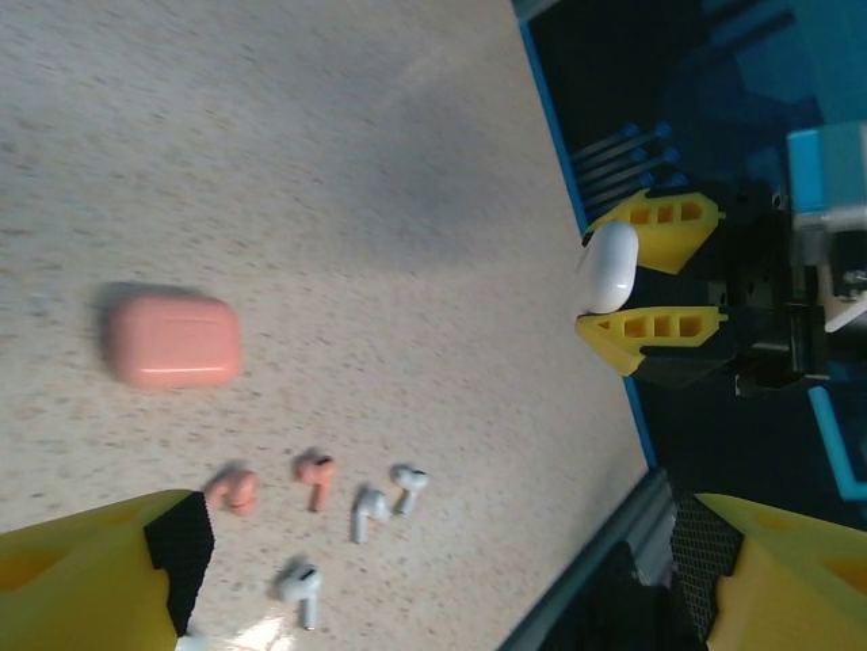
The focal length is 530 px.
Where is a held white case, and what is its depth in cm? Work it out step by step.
Pixel: (607, 265)
Opposite edges: (608, 223), (608, 312)
Span in pixels = 312 - 223 = 89 px
Physical span ≈ 4.3 cm
Depth = focal length × physical span / span in pixels = 530 × 4.3 / 89 = 25.6 cm
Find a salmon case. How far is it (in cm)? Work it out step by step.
Pixel: (174, 339)
Opposite edges: (109, 341), (240, 341)
Span in pixels = 240 - 109 = 131 px
Physical span ≈ 5.8 cm
Depth = focal length × physical span / span in pixels = 530 × 5.8 / 131 = 23.5 cm
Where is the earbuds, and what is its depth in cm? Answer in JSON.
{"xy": [369, 511], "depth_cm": 31.6}
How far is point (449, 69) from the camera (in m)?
0.557
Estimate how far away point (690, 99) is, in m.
0.693
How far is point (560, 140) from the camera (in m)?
0.788
